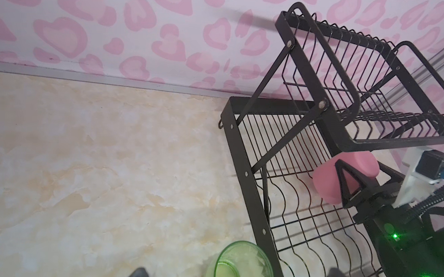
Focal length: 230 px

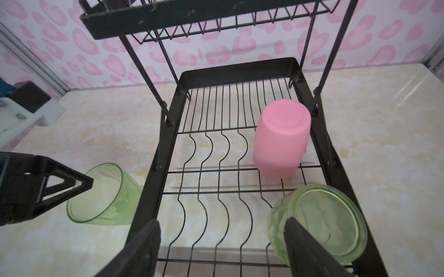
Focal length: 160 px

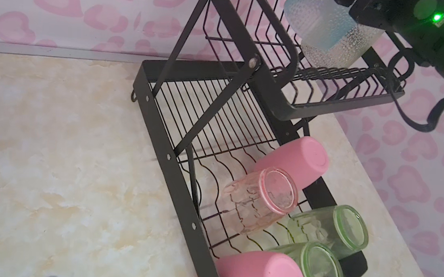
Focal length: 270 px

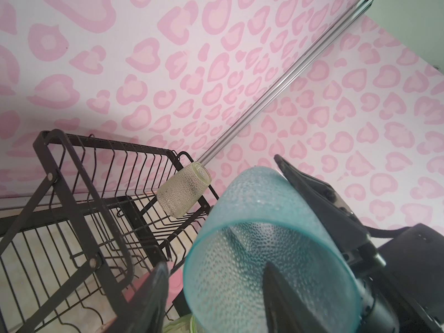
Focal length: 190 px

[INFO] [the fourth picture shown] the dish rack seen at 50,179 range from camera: 183 mm.
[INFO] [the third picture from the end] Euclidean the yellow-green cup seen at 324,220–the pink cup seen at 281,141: 86 mm.
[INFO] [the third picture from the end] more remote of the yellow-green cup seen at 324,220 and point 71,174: Point 71,174.
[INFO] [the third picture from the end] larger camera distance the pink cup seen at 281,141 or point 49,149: Point 49,149.
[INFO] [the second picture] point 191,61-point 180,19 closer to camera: Point 180,19.
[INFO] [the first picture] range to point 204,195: 413 mm.
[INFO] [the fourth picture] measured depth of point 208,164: 832 mm.
